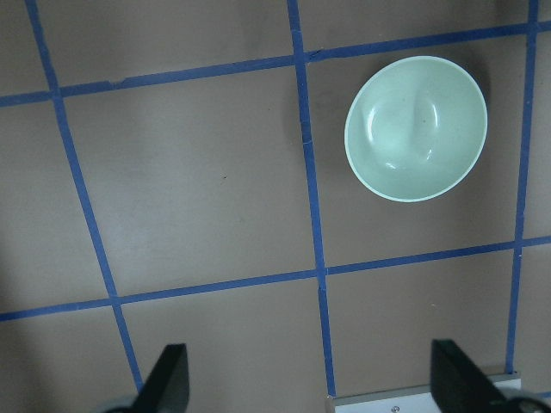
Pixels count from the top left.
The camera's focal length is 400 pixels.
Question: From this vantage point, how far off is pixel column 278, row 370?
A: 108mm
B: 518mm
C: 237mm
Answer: B

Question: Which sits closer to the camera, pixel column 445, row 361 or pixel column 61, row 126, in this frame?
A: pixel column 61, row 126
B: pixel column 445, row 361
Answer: B

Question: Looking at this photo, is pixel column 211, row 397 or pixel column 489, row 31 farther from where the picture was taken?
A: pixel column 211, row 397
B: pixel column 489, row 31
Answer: A

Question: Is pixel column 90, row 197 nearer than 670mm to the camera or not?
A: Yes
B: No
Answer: A

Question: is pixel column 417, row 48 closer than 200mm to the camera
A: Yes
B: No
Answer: B

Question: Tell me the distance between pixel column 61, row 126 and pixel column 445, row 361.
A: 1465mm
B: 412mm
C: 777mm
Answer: B

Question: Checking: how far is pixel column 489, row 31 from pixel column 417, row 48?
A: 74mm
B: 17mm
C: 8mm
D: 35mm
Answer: A

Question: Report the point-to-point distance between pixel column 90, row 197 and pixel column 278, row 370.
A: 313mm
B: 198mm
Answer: A

